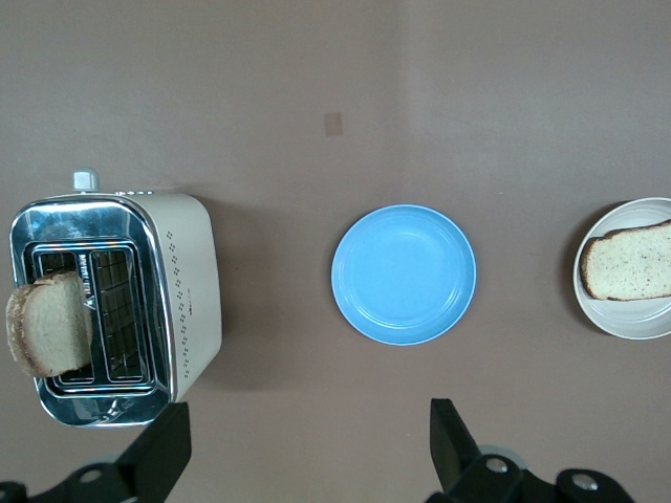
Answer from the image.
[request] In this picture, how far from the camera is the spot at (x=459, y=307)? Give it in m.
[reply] I'd estimate 0.569 m.
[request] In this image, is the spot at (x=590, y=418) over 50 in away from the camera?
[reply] no
